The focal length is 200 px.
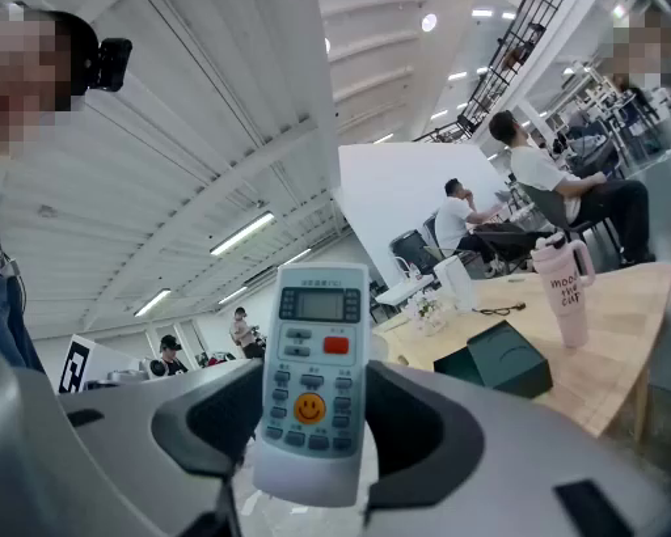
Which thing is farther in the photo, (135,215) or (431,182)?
(431,182)

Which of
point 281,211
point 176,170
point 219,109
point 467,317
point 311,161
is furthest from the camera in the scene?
point 281,211

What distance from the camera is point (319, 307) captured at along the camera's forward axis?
0.341 feet

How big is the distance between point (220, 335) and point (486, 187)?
24.060 ft

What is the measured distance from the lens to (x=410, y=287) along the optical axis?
1.932 meters

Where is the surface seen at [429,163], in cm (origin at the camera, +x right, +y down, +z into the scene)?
(209.8, -228.7, 388.9)

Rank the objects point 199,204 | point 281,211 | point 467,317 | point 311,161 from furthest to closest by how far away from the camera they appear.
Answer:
point 281,211
point 311,161
point 199,204
point 467,317

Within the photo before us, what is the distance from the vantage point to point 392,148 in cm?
395.9

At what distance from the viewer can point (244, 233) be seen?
2776 mm

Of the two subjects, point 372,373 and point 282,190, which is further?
point 282,190

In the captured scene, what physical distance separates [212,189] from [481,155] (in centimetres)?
575.2

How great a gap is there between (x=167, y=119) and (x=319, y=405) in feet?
6.597

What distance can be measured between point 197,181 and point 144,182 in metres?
0.577

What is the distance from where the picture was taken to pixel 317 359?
9.8 centimetres

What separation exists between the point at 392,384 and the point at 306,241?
16.724ft

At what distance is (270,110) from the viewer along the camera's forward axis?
1567mm

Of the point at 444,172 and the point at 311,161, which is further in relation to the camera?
the point at 444,172

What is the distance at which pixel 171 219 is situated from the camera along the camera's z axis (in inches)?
77.01

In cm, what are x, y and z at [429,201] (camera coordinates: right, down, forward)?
(189.7, -133.6, 371.9)

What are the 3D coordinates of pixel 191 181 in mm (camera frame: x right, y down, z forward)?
(-1566, -973, 1739)

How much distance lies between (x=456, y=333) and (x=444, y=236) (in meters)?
1.518

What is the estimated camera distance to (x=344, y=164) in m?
3.806

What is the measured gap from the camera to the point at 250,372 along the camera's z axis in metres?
0.087
